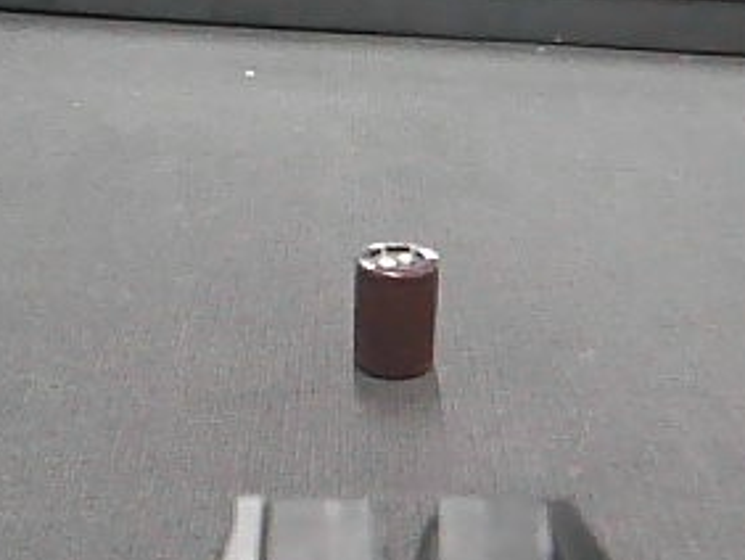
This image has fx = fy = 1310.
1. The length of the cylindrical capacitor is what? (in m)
roughly 0.048 metres
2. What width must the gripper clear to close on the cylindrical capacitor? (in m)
roughly 0.029 metres
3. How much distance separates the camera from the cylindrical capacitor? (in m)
roughly 0.453 metres
